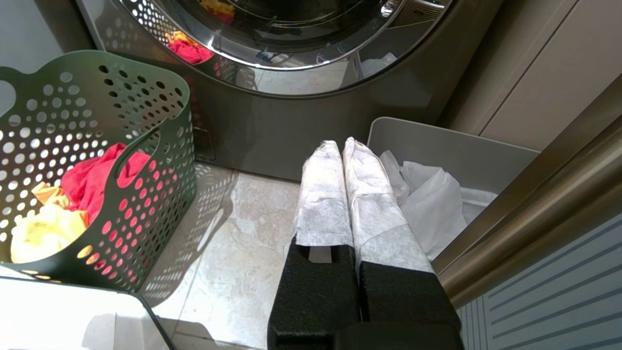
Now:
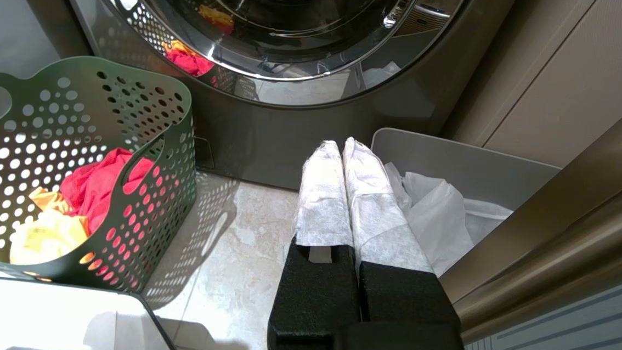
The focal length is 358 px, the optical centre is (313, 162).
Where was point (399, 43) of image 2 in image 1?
[395, 34]
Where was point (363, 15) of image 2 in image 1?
[360, 6]
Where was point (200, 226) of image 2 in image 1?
[200, 220]
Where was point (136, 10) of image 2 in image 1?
[141, 2]
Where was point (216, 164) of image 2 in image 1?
[216, 156]
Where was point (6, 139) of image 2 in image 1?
[11, 134]
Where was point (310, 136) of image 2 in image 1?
[309, 127]
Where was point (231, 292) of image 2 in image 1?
[233, 281]
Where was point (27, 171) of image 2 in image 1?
[31, 166]
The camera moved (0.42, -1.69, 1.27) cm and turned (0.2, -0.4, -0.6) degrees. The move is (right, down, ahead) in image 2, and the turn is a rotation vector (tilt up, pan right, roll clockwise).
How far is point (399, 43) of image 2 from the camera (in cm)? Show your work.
Same point in image 1: (395, 34)
Lens distortion: small
Without the rotation = (395, 34) rotated by (-0.2, 0.4, 0.6) degrees = (399, 36)
Disparity in y = 36 − 43 = -7 px, too small to triangulate
Depth ≈ 51.0 cm
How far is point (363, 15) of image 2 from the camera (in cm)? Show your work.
Same point in image 1: (360, 6)
Lens distortion: small
Without the rotation = (360, 6) rotated by (-0.2, 0.4, 0.6) degrees = (364, 8)
Disparity in y = 8 − 15 = -7 px, too small to triangulate
Depth ≈ 49.7 cm
